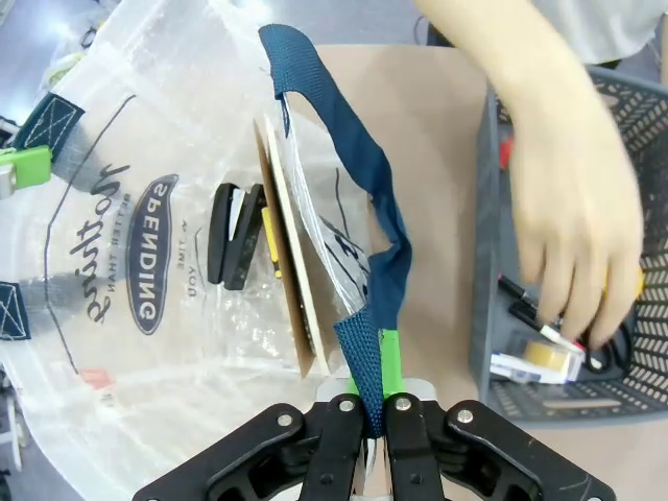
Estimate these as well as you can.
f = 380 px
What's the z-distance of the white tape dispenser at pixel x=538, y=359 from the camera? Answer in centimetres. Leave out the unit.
34.2
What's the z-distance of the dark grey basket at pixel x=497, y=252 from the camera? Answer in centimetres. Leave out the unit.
26.6
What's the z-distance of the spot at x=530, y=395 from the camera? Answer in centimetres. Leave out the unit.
31.3
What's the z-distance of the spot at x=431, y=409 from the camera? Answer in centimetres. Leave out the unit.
10.3
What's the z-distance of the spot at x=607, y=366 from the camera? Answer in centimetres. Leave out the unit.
33.3
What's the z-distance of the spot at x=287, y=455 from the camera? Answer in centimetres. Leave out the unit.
9.1
